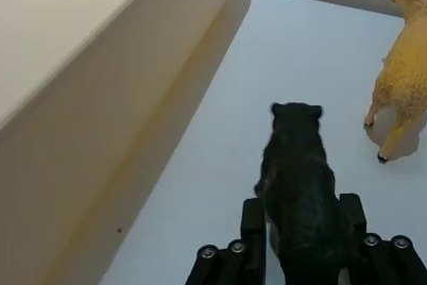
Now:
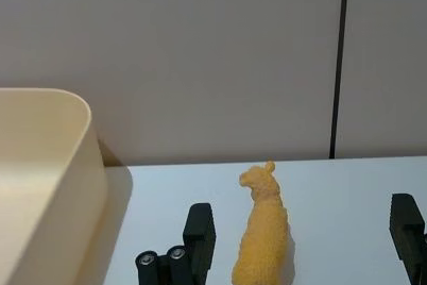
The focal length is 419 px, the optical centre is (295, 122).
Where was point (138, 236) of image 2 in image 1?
[254, 47]
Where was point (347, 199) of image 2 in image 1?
out of view
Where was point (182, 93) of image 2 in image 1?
out of view
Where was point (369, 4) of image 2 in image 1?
out of view
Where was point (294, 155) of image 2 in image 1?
out of view
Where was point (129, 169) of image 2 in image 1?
out of view
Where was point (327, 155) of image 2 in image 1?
out of view
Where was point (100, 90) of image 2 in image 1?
out of view
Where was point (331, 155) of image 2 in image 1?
out of view
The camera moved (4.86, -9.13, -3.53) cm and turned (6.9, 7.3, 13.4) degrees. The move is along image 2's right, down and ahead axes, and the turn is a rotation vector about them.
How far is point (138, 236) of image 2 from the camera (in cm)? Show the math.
Match in image 1: (254, 47)
Lens distortion: small
Corrected for the turn = (254, 47) rotated by (-6.9, -7.3, -13.4) degrees = (190, 115)
Shift in y = 115 - 236 = -121 px
Pixels from centre = 115 - 122 = -7 px
Depth = (focal length × move down - pixels from centre × move ahead) / shift = (419 × (-9.13) - (-7) × (-3.53)) / (-121) = (-3825.47 - 24.71) / (-121) = -3850.18 / (-121) = 31.8 cm
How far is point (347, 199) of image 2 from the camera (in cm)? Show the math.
Match in image 1: out of view, so can't triangulate
Depth by eye ≈ 35.2 cm
